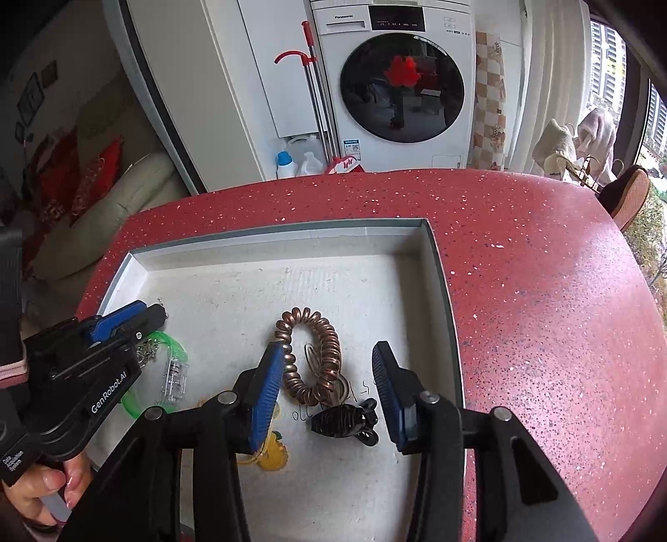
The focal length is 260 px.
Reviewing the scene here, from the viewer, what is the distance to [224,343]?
17.3 cm

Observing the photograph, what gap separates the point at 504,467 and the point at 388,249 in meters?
0.166

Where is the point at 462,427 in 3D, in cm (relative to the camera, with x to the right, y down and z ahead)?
(4.1, 4.3, 6.1)

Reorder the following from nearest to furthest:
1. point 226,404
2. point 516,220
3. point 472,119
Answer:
point 226,404 < point 516,220 < point 472,119

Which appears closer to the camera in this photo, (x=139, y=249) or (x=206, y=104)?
(x=139, y=249)

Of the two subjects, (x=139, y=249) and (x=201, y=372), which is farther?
(x=139, y=249)

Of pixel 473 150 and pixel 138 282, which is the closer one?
pixel 138 282

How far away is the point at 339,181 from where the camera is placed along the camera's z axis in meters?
0.273

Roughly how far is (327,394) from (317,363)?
25 millimetres

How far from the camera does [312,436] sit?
128 millimetres

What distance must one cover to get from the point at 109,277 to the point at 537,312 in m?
0.486

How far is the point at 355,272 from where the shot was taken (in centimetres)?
19.0

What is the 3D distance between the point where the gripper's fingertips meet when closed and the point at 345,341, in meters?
0.033

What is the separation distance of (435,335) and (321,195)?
0.187 metres

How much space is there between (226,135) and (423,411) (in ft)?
3.017

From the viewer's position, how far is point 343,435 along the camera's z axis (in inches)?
4.24

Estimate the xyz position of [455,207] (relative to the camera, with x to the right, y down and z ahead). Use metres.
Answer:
(0.125, -0.075, 0.219)

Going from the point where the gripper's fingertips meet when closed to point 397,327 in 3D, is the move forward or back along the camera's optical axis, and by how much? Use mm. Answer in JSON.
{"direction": "forward", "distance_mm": 30}

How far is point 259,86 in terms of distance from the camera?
0.776 m

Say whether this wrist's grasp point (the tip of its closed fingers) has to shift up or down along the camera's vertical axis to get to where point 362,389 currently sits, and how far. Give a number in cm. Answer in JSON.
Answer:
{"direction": "down", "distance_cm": 2.4}

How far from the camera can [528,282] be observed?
0.160m

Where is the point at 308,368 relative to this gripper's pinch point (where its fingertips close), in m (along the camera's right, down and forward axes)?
(-0.012, 0.015, 0.024)

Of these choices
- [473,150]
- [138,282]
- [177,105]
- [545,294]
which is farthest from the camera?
[473,150]

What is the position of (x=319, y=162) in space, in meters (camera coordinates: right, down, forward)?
(-0.030, -0.525, 1.011)

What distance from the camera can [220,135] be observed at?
71.2cm

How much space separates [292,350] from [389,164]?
1111 millimetres

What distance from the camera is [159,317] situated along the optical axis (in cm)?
17.2
